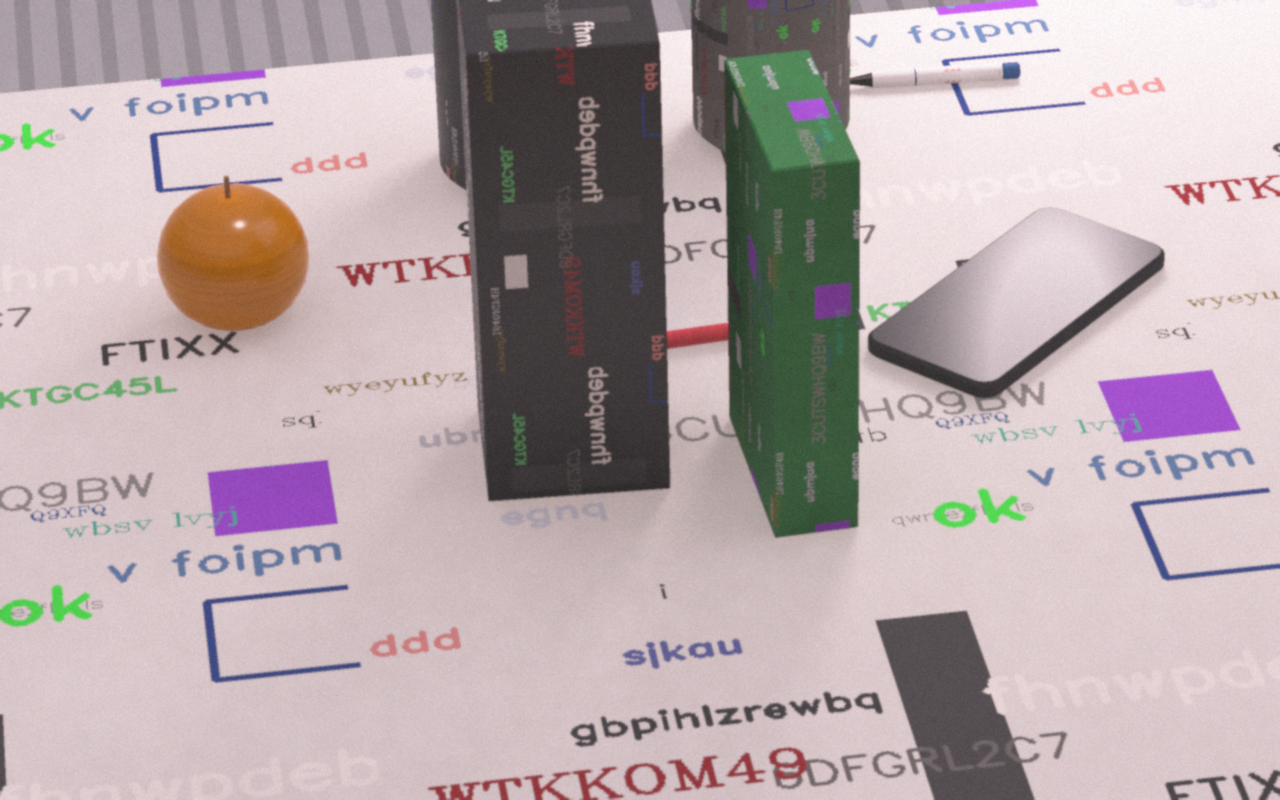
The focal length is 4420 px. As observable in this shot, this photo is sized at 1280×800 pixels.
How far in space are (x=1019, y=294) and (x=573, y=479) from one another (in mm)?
236

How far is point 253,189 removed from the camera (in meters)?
1.91

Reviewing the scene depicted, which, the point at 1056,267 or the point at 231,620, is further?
the point at 1056,267

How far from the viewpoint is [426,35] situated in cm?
381.1

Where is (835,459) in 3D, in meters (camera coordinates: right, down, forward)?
(0.078, 0.024, 1.768)

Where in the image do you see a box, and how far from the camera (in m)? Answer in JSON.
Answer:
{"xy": [793, 291], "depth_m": 1.721}

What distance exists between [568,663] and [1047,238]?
0.36m

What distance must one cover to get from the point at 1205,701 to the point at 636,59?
329 mm

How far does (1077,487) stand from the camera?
181.0cm

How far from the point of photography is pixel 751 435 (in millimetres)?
1809

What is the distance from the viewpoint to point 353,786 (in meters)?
1.66

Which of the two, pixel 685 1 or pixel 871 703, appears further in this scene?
pixel 685 1

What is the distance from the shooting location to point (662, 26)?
12.515 feet

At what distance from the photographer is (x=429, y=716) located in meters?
1.69

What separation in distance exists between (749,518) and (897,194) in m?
0.27

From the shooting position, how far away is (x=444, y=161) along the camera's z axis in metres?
2.02

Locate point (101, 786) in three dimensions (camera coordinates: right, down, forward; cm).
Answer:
(-20.2, 14.5, 166.0)

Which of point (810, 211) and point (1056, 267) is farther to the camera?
point (1056, 267)
